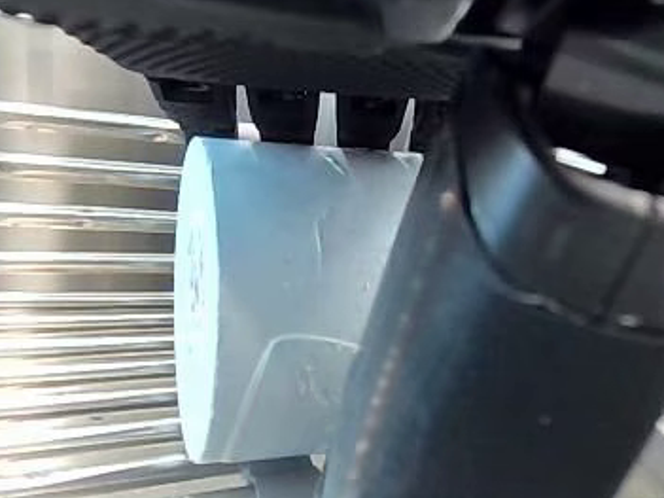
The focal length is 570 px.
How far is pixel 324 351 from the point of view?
0.349ft

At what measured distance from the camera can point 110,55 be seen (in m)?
0.089

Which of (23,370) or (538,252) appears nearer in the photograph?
(538,252)

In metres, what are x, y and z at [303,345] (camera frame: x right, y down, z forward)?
(-0.005, 0.017, 0.105)

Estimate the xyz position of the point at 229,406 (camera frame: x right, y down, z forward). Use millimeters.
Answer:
(-18, 28, 105)

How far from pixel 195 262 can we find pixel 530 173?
0.089 meters

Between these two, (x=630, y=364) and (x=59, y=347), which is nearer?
(x=630, y=364)

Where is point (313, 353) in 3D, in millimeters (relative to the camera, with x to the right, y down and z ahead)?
(-3, 19, 106)

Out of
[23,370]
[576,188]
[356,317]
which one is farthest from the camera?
[23,370]

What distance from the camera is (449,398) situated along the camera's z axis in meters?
0.057

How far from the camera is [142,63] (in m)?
0.094

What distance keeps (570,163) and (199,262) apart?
0.085 metres

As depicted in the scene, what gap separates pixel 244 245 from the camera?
0.344 ft

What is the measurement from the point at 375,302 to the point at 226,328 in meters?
0.044

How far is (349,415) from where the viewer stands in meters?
0.069

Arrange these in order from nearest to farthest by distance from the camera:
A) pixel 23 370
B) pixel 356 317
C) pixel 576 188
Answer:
pixel 576 188
pixel 356 317
pixel 23 370

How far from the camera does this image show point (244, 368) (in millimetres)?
103

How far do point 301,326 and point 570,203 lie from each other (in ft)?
0.217

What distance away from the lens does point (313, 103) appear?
11.8 centimetres

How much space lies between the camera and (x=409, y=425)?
60mm

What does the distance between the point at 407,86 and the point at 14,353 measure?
0.149 meters

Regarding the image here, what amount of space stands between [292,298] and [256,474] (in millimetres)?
40
